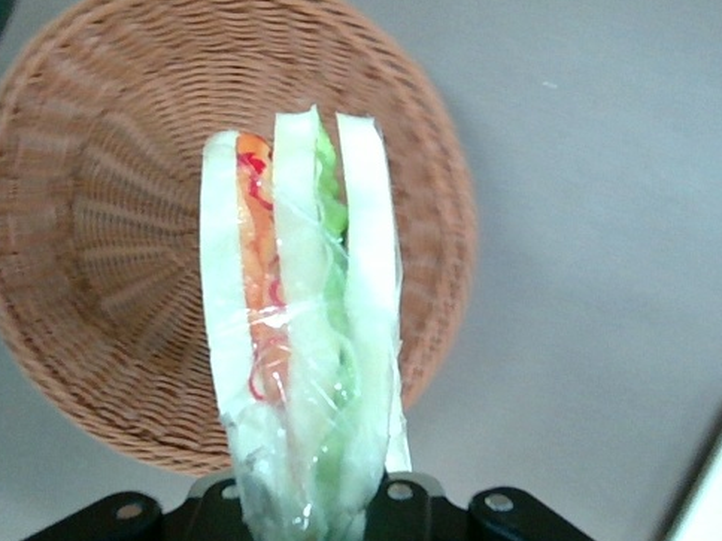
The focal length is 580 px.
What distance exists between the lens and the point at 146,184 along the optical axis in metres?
0.365

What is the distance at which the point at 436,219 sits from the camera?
319mm

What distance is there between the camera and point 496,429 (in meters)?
0.390

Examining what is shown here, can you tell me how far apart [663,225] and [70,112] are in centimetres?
36.9

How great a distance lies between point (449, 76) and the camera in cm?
35.0

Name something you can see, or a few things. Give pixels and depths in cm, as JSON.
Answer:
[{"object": "wrapped sandwich", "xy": [302, 343], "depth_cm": 12.9}]

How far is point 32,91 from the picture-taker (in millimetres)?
326

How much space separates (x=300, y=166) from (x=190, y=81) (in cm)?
23.1

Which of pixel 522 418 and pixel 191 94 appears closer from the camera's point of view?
pixel 191 94

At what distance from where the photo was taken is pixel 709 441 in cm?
37.7

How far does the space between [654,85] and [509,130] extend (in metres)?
0.088

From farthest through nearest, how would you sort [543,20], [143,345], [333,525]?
[143,345], [543,20], [333,525]

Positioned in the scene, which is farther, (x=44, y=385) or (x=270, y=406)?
(x=44, y=385)

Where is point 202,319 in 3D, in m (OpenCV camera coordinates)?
(-0.103, 0.032, 0.379)

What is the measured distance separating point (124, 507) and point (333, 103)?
0.908ft

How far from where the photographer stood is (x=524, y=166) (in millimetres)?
355

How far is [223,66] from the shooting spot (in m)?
0.349

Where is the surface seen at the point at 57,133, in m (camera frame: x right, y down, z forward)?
(-0.184, -0.084, 0.350)
